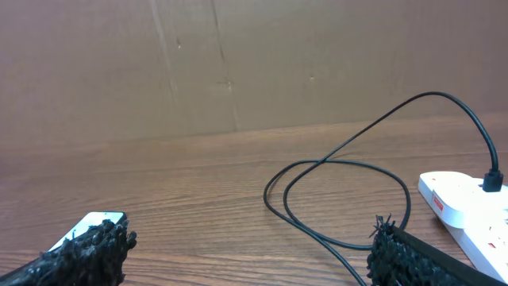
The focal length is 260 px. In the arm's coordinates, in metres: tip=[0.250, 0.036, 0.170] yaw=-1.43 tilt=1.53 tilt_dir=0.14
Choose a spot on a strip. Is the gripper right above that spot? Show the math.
Strip: pixel (469, 208)
Spot straight below the gripper: below the picture
Gap right in the picture ≈ 0.200 m
Gap up in the picture ≈ 0.131 m
Picture right, in the arm's axes = (cos(yaw), sin(yaw)) = (cos(-1.43), sin(-1.43)) = (0.140, -0.990)
Picture up, in the arm's axes = (-sin(yaw), cos(yaw)) = (0.990, 0.140)
Move = gap right × picture right + gap up × picture up = 0.200 × (0.140, -0.990) + 0.131 × (0.990, 0.140) = (0.158, -0.180) m
Goal = tip + move = (0.250, 0.036) + (0.158, -0.180) = (0.408, -0.144) m
Length of the move = √(0.158² + (-0.180)²) = 0.240 m
Lined up (within 0.02 m)? 0.240 ≥ 0.02, so no
